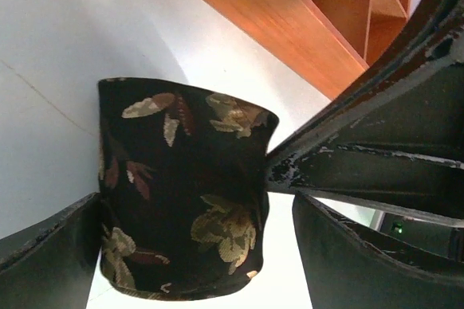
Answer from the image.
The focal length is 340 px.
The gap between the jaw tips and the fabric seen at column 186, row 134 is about 3.7cm.
